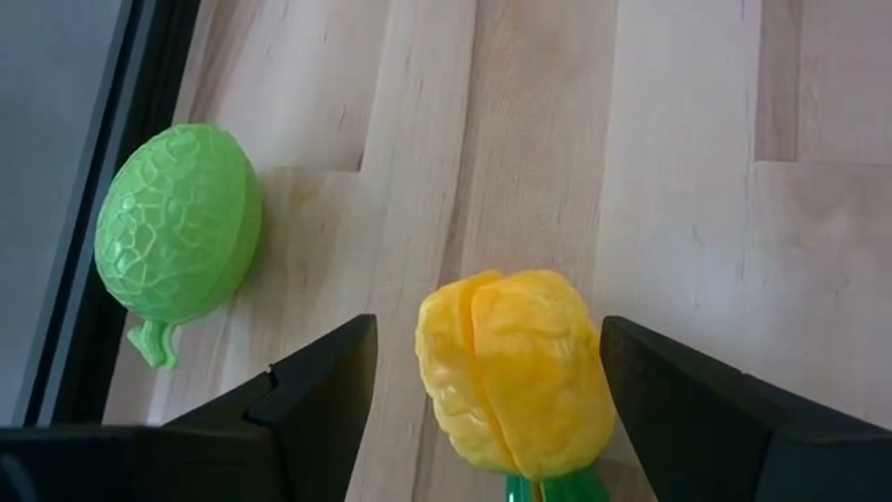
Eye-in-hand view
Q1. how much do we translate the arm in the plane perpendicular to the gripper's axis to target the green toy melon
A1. left: 0.094 m and up: 0.016 m

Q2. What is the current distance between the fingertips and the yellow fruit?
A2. 0.004 m

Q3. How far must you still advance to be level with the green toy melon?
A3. 0.035 m

